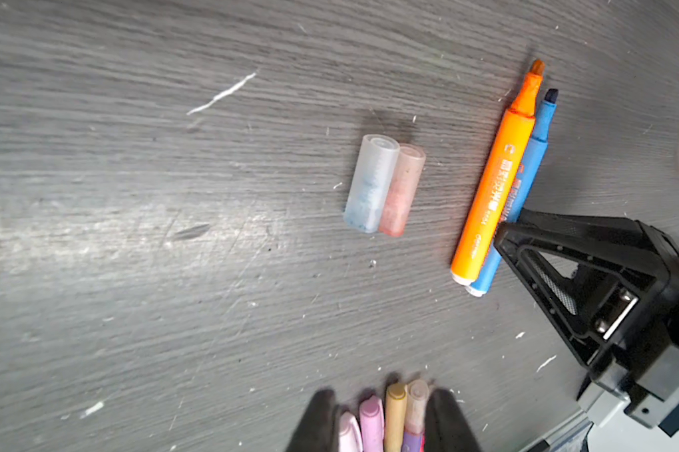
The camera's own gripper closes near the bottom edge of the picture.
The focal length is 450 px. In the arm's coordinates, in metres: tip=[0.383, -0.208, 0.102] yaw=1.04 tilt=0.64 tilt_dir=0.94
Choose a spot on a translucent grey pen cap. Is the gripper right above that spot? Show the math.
Translucent grey pen cap: pixel (378, 155)
Spot straight below the gripper: (222, 210)
Gap right in the picture ~ 0.058 m
Gap up in the picture ~ 0.008 m
Picture right, in the arm's axes = (cos(yaw), sin(yaw)) = (cos(1.04), sin(1.04)) = (0.506, 0.862)
Picture up, in the arm's axes = (-sin(yaw), cos(yaw)) = (-0.862, 0.506)
Move = gap right * picture right + gap up * picture up = 0.058 * (0.506, 0.862) + 0.008 * (-0.862, 0.506) = (0.022, 0.054) m
New position = tip + move = (0.383, -0.208) + (0.022, 0.054) = (0.405, -0.154) m
Length of the move = sqrt(0.022**2 + 0.054**2) = 0.058 m
Lined up (within 0.02 m)? 0.058 >= 0.02, so no
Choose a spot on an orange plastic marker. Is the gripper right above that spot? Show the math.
Orange plastic marker: pixel (520, 117)
Spot straight below the gripper: (222, 210)
Gap right in the picture ~ 0.144 m
Gap up in the picture ~ 0.000 m
Picture right, in the arm's axes = (cos(yaw), sin(yaw)) = (cos(1.04), sin(1.04)) = (0.506, 0.862)
Picture up, in the arm's axes = (-sin(yaw), cos(yaw)) = (-0.862, 0.506)
Move = gap right * picture right + gap up * picture up = 0.144 * (0.506, 0.862) + 0.000 * (-0.862, 0.506) = (0.073, 0.124) m
New position = tip + move = (0.383, -0.208) + (0.073, 0.124) = (0.456, -0.084) m
Length of the move = sqrt(0.073**2 + 0.124**2) = 0.144 m
Lined up (within 0.02 m)? 0.144 >= 0.02, so no
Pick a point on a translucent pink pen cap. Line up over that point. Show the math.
Translucent pink pen cap: pixel (369, 410)
Spot straight below the gripper: (222, 210)
Gap right in the picture ~ 0.059 m
Gap up in the picture ~ -0.158 m
Picture right, in the arm's axes = (cos(yaw), sin(yaw)) = (cos(1.04), sin(1.04)) = (0.506, 0.862)
Picture up, in the arm's axes = (-sin(yaw), cos(yaw)) = (-0.862, 0.506)
Move = gap right * picture right + gap up * picture up = 0.059 * (0.506, 0.862) + (-0.158) * (-0.862, 0.506) = (0.166, -0.029) m
New position = tip + move = (0.383, -0.208) + (0.166, -0.029) = (0.549, -0.237) m
Length of the move = sqrt(0.166**2 + (-0.029)**2) = 0.169 m
Lined up before moving (within 0.02 m)? 0.169 >= 0.02, so no
